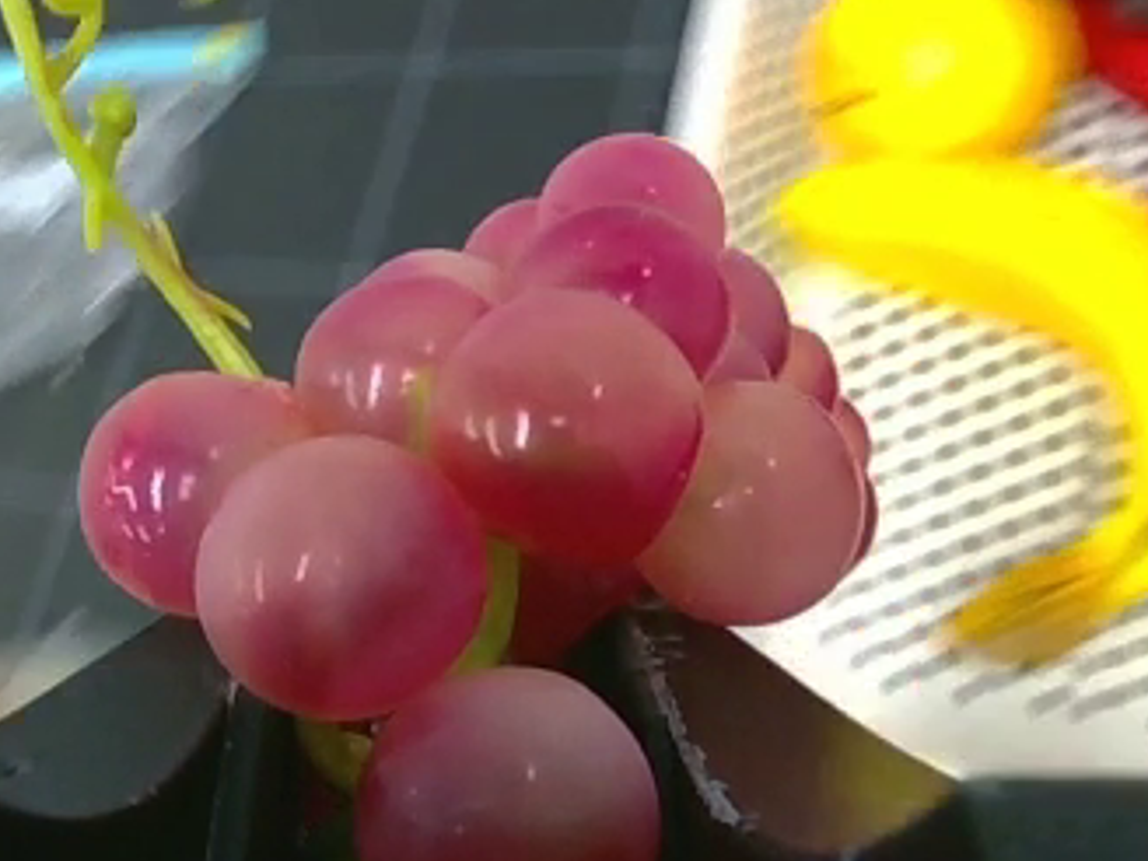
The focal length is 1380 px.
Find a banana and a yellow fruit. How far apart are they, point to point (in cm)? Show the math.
Banana: at (1027, 246), depth ≈ 39.2 cm
Yellow fruit: at (943, 54), depth ≈ 42.3 cm
Gap in the image plane ≈ 6.4 cm
Depth gap = 42.3 − 39.2 = 3.1 cm
Total distance = √(gap in the image plane² + depth gap²) = √(6.4² + 3.1²) = 7.1 cm
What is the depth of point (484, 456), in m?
0.095
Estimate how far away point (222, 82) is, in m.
0.638
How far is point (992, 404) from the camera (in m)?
0.439
